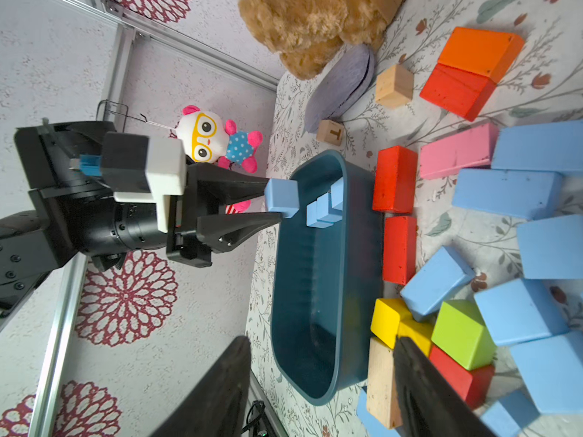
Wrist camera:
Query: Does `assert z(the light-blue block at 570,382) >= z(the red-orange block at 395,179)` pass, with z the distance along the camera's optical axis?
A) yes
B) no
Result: B)
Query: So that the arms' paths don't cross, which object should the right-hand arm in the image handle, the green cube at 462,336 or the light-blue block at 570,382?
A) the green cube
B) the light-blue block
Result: B)
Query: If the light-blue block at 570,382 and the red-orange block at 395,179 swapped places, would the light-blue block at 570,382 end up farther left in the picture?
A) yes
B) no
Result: A)
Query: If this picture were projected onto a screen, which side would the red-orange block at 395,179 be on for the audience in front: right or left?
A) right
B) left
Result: A)
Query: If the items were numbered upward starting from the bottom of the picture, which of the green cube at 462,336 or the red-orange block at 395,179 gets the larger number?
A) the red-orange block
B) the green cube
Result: A)
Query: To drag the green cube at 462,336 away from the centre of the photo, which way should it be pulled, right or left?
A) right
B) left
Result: A)
